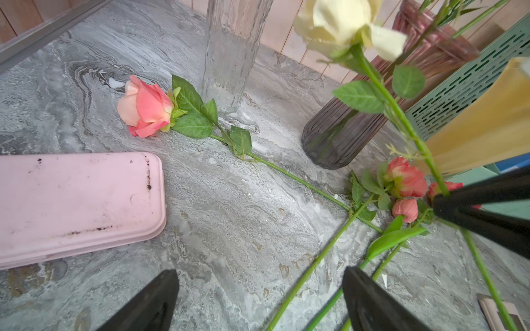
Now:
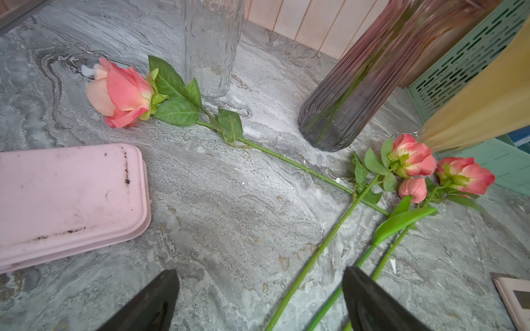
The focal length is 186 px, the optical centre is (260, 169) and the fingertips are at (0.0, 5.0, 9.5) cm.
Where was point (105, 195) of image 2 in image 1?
[130, 198]
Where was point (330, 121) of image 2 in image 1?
[331, 141]
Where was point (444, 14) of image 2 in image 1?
[431, 62]
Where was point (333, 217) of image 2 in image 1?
[330, 231]
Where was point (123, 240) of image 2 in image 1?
[142, 240]
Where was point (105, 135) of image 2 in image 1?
[127, 142]
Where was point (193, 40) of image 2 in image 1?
[212, 64]
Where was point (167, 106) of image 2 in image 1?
[185, 120]
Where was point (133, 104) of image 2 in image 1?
[156, 117]
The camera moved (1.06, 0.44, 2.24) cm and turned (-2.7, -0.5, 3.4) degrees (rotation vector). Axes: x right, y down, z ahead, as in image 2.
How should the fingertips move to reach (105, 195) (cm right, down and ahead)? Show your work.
Same point in image 1: (130, 198)
Lens distortion: small
Corrected for the turn = (130, 198) rotated by (2.7, 0.5, -3.4) degrees = (135, 196)
Parallax in x = 135 − 105 = 30 px
Pixels from centre = 135 − 260 = -125 px
Depth = (focal length × move right − pixels from centre × move ahead) / parallax = (186 × 1.06 − (-125) × 2.24) / 30 = (197.16 − (-280)) / 30 = 477.16 / 30 = 15.9 cm
Right of the camera = (x − centre x) × depth / focal length = (105 − 260) × 15.9 / 186 = -13.2 cm
Down from the camera = (y − centre y) × depth / focal length = (195 − 169) × 15.9 / 186 = 2.2 cm
Offset = (right, down, depth) − fingertips = (-13.2, 2.2, 15.9) − (0.0, 5.0, 9.5) = (-13.2, -2.8, 6.4) cm
Would closing now pinch that exact spot? no
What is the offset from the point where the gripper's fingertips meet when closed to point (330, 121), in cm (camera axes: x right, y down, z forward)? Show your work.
Same point in image 1: (331, 141)
Lens distortion: small
Corrected for the turn = (331, 141) rotated by (2.7, 0.5, -3.4) degrees = (331, 128)
Parallax in y = 128 − 121 = 7 px, too small to triangulate
Estimated depth ≈ 27.4 cm
Right of the camera ≈ 10.4 cm
Down from the camera ≈ -6.6 cm
Offset = (right, down, depth) − fingertips = (10.4, -6.6, 27.4) − (0.0, 5.0, 9.5) = (10.4, -11.6, 17.9) cm
Would closing now pinch that exact spot? no
